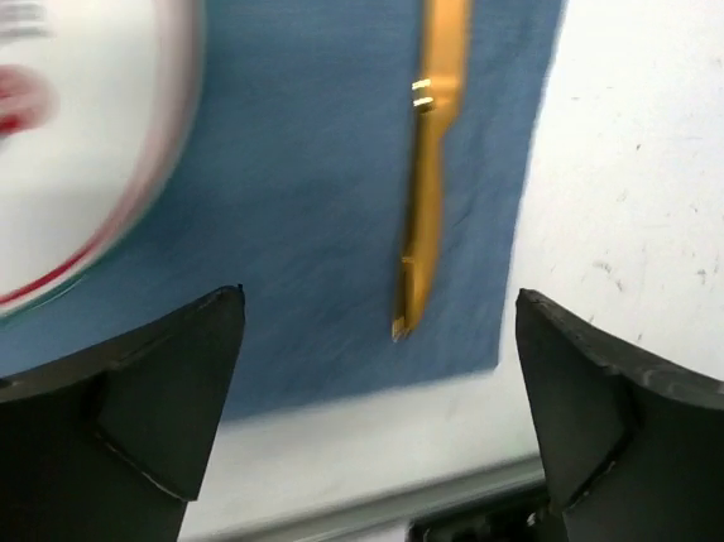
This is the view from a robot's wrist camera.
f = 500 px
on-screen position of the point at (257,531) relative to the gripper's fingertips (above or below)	below
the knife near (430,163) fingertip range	77 mm
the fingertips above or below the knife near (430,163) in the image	below
